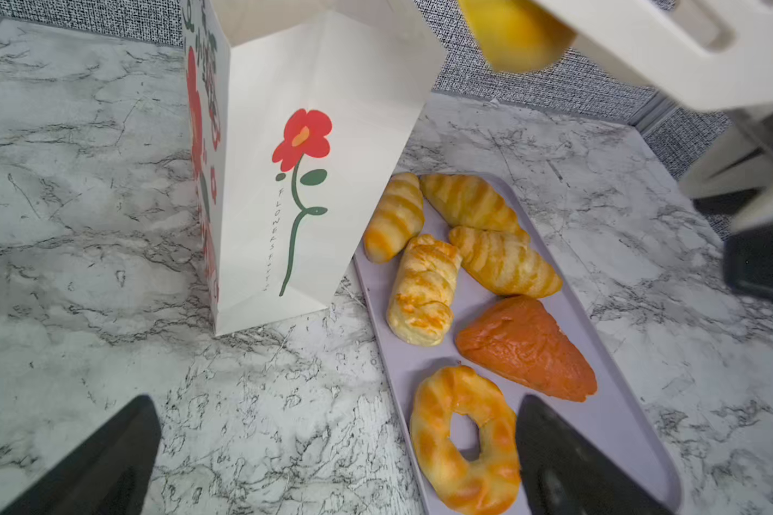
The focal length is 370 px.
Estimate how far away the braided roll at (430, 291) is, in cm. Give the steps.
Physical size: about 6.1 cm
Edge pixels: (394, 283), (454, 296)
Size in the image = sqrt((454 - 394)^2 + (296 - 283)^2) = 61 px
Distance = focal length * physical size / size in the image = 370 * 6.1 / 61 = 37.0 cm
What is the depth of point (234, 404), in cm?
30.2
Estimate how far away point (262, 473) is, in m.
0.28
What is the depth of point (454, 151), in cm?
56.3
